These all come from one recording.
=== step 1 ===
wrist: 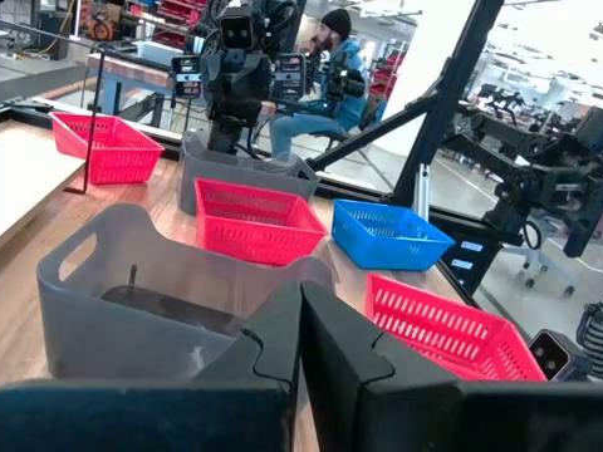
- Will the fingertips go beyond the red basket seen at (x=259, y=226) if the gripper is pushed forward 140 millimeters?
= No.
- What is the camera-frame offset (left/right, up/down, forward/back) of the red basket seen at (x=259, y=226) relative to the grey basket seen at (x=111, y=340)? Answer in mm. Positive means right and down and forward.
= +87, -73, +206
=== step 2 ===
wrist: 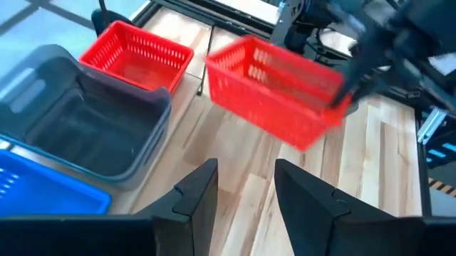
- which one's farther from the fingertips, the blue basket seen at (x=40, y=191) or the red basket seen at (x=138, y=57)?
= red basket
